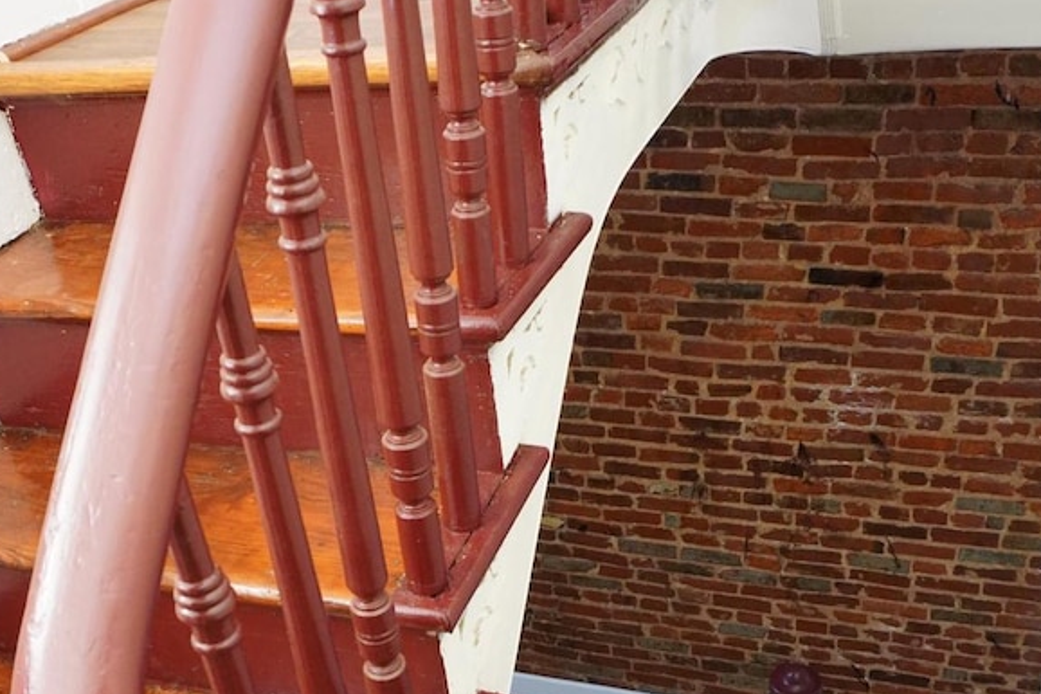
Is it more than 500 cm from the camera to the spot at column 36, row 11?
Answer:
no
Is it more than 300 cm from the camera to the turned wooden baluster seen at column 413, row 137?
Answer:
no
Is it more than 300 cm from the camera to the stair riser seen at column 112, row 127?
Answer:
no
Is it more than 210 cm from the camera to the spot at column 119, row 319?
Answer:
no
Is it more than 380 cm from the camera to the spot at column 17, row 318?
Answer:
no
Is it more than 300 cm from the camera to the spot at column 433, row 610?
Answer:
no
